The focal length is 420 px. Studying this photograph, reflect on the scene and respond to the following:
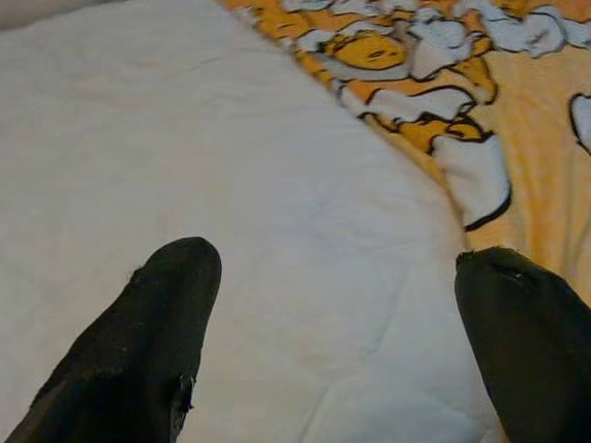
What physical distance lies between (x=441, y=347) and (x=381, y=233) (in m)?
0.104

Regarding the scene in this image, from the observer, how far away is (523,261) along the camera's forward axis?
84mm

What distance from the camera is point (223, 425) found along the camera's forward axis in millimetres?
275

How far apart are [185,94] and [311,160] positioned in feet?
0.838

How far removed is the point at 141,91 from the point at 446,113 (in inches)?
16.98

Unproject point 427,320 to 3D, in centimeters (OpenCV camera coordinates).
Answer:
(9.6, 7.3, 30.8)

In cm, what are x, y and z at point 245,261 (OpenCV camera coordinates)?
(-4.2, 3.4, 35.5)

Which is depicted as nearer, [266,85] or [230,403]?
[230,403]

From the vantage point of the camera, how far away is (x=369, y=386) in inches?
11.32

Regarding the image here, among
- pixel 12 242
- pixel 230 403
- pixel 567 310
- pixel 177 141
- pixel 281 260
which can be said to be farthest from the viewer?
pixel 177 141

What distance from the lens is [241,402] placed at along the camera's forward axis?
0.281 metres

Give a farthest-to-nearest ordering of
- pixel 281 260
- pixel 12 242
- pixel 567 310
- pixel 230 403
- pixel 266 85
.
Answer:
pixel 266 85 > pixel 12 242 > pixel 281 260 > pixel 230 403 > pixel 567 310

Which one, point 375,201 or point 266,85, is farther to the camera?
point 266,85

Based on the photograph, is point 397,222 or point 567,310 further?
point 397,222

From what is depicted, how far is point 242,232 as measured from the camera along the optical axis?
0.380 m

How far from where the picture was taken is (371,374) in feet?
0.952

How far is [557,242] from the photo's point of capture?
1.024ft

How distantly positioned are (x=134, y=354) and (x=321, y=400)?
9.72 inches

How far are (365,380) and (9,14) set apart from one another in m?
1.084

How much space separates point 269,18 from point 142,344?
0.794m

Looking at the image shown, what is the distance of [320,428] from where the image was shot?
0.278 m

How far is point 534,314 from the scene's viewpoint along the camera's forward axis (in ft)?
0.233

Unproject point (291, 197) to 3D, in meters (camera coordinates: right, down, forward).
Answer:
(-0.003, -0.022, 0.406)
